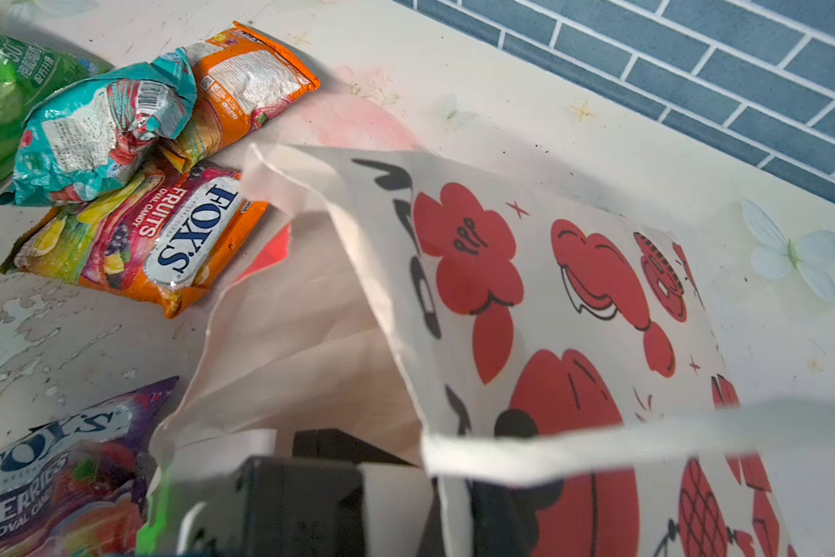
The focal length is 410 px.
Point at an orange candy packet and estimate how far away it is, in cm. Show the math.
Pixel: (250, 76)
Edges: (197, 43), (249, 131)
Apparent size = √((249 - 197)² + (131 - 43)²) = 102 px
Physical size ≈ 10.1 cm
Depth = focal length × physical size / apparent size = 410 × 10.1 / 102 = 40.6 cm
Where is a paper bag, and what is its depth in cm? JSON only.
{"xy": [450, 300], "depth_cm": 11.6}
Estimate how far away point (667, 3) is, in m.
0.403
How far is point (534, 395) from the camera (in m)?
0.121
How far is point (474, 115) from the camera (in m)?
0.448
